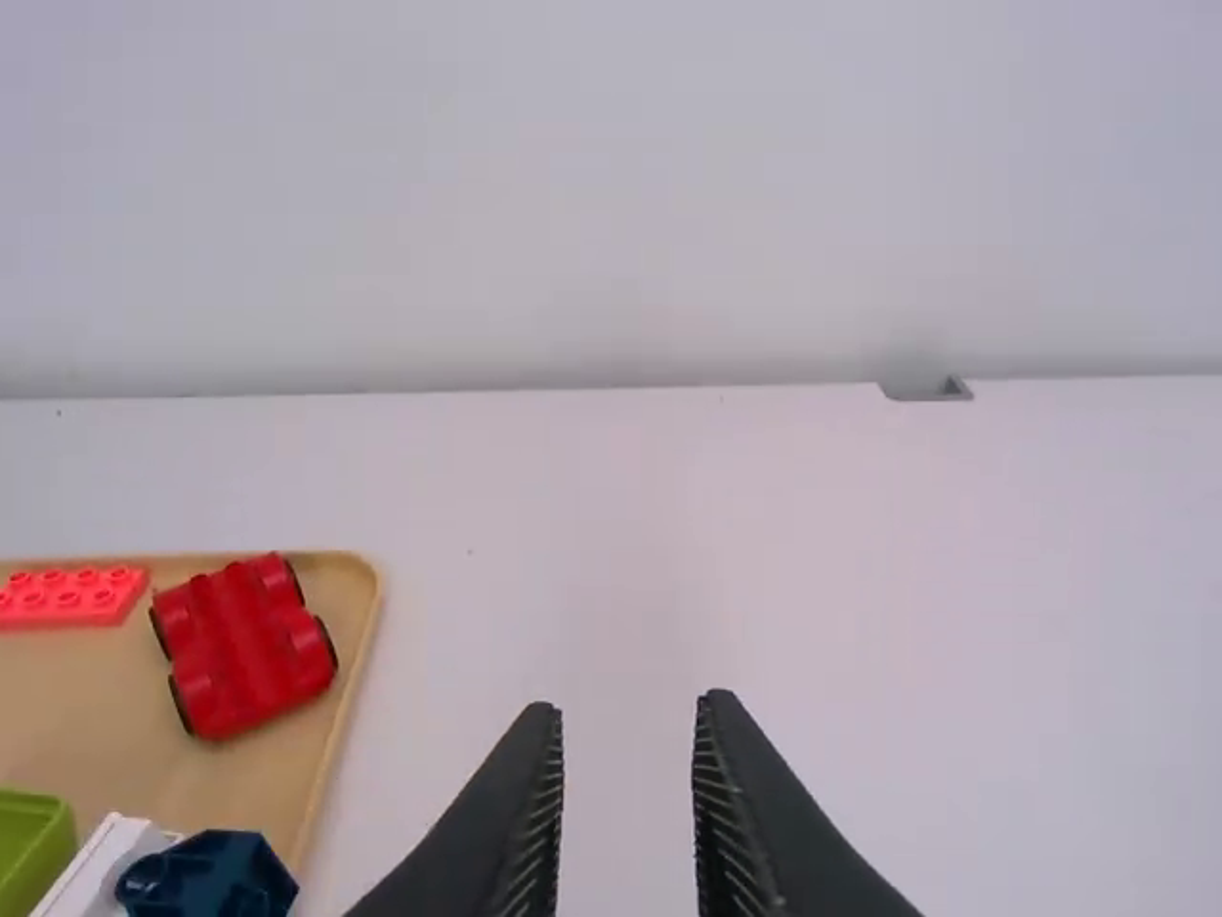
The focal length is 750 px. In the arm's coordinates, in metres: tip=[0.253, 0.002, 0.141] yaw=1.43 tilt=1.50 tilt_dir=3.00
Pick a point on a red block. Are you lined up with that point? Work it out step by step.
Red block: pixel (83, 597)
Where the gripper would land if it went straight down: below the picture
Gap right in the picture ≈ -0.269 m
Gap up in the picture ≈ 0.216 m
Picture right, in the arm's axes = (cos(yaw), sin(yaw)) = (cos(1.43), sin(1.43)) = (0.140, 0.990)
Picture up, in the arm's axes = (-sin(yaw), cos(yaw)) = (-0.990, 0.140)
Move = gap right * picture right + gap up * picture up = -0.269 * (0.140, 0.990) + 0.216 * (-0.990, 0.140) = (-0.252, -0.236) m
Goal = tip + move = (0.253, 0.002) + (-0.252, -0.236) = (0.001, -0.234) m
Distance to move = sqrt((-0.252)^2 + (-0.236)^2) = 0.345 m
Lined up (within 0.02 m)? 0.345 >= 0.02, so no
